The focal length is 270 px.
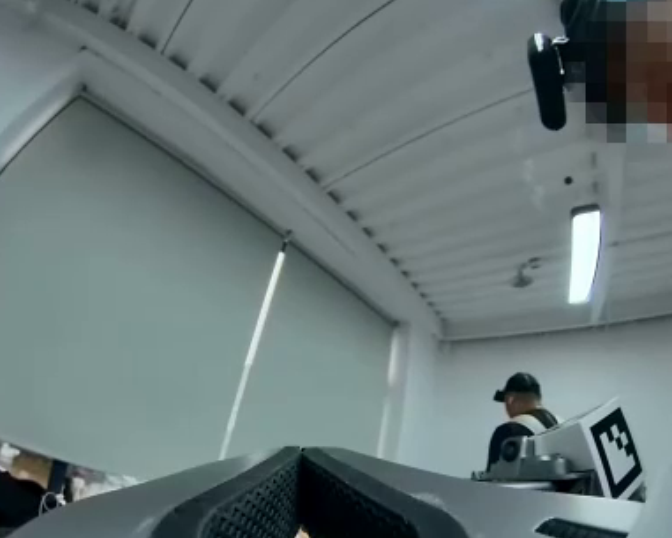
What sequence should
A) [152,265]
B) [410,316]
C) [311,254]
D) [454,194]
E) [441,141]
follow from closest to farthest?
[152,265]
[441,141]
[454,194]
[311,254]
[410,316]

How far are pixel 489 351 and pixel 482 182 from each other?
7.008 ft

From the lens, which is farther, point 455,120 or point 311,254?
point 311,254

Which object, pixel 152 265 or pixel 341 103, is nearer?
pixel 152 265

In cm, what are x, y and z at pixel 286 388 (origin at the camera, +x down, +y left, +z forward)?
(79.2, 31.5, 161.9)

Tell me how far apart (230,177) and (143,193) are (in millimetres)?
559

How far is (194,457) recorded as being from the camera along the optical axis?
3.416ft

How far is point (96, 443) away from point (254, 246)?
4.761 ft

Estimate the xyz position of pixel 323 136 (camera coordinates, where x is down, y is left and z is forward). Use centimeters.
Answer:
(-84.4, 6.1, 166.2)

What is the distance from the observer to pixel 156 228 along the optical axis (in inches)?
49.02

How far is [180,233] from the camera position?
135.2 centimetres

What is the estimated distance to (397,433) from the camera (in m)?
2.24

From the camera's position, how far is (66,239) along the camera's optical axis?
876 millimetres

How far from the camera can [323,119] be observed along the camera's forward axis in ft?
5.13

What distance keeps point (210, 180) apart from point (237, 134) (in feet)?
1.10

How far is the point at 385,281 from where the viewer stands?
2.42 meters

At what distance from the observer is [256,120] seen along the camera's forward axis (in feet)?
5.23

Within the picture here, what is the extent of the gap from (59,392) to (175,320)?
26.07 inches

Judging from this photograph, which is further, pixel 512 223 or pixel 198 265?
pixel 512 223

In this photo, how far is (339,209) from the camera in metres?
2.10

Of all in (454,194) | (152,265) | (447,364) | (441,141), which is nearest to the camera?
(152,265)

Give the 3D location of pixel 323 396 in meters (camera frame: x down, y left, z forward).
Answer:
(0.948, 0.074, 1.850)

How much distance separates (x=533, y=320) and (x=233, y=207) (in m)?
3.24
